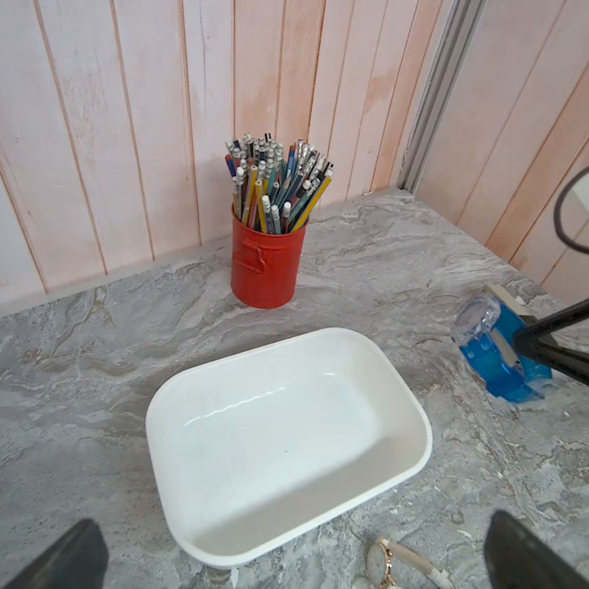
1. In the camera's view, which way, left or right, should the cream watch be pushed to move it toward the gripper?
[A] right
[B] left
B
2. If the robot's leftward approach in the camera view was meant to end in line with the cream watch, which error did it make, stopped short or overshot?
[A] stopped short
[B] overshot
B
